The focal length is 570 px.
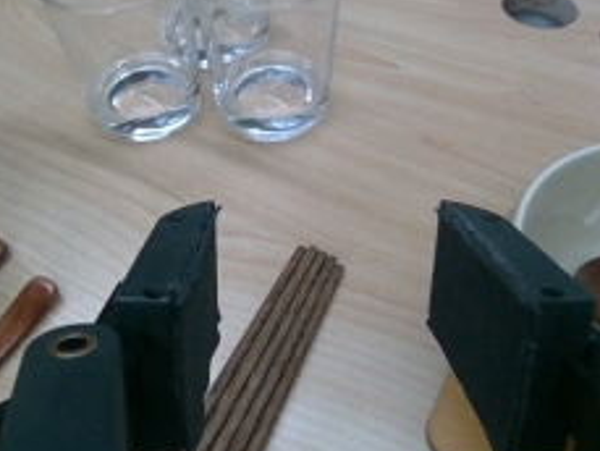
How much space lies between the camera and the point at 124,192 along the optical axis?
0.290m

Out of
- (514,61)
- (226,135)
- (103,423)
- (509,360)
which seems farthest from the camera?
(514,61)

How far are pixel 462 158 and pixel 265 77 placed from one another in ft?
0.365

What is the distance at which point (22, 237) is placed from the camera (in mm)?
273

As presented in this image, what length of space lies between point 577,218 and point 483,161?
0.086 m

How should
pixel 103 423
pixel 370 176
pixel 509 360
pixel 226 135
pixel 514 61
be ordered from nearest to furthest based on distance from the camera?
pixel 103 423, pixel 509 360, pixel 370 176, pixel 226 135, pixel 514 61

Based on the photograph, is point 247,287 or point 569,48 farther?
point 569,48

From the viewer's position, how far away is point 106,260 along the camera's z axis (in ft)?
0.870

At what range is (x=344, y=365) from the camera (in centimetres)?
23.3

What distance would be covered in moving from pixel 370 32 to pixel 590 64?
0.135m

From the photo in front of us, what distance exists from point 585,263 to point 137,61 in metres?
0.220

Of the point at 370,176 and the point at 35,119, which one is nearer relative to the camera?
the point at 370,176

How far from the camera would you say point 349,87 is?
0.338 metres

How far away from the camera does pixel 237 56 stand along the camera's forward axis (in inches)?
10.58

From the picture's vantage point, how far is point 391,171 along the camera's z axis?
296 millimetres

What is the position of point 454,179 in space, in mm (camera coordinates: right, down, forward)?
(79, -24, 293)

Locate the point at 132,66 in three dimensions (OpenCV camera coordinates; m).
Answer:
(-0.083, -0.078, 0.275)

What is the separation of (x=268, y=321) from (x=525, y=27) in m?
0.267

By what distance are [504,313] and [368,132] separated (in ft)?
0.800

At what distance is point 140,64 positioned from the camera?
0.276 m

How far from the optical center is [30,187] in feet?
0.964

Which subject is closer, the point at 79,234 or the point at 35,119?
the point at 79,234

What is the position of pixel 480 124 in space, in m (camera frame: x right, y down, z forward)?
(0.100, -0.056, 0.317)
